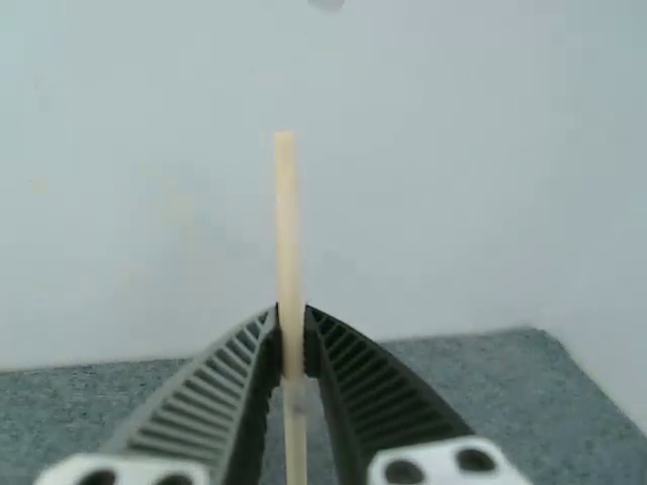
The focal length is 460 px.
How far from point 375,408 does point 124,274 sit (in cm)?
32.0

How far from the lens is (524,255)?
1.869 ft

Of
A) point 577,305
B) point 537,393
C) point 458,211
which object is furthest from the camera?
point 577,305

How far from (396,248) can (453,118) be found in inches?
5.52

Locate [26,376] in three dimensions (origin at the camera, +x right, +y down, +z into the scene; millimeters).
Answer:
(-247, 111, 383)

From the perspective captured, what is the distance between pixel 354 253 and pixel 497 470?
0.38 m

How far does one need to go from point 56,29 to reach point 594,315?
69.5 cm

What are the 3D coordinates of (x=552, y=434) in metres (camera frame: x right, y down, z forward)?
(0.269, 0.222, 0.533)

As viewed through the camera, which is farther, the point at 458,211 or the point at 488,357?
the point at 488,357

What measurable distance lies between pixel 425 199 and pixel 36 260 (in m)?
0.33

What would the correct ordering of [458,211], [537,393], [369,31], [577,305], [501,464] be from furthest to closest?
[577,305]
[537,393]
[458,211]
[369,31]
[501,464]

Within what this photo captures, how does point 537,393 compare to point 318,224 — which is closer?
point 318,224

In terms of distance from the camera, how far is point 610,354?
2.051 feet

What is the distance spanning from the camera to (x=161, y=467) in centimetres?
7.2

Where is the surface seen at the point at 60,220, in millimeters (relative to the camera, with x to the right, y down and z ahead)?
(-181, -16, 317)

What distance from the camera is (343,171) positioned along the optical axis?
0.38m

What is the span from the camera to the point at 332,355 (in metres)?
0.11

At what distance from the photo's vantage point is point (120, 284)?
36.8cm

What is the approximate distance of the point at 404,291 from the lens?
0.52 m

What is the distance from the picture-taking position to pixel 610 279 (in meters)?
0.63

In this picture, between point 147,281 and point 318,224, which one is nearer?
point 147,281

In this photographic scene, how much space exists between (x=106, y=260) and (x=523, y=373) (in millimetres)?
532

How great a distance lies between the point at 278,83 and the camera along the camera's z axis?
1.030 ft
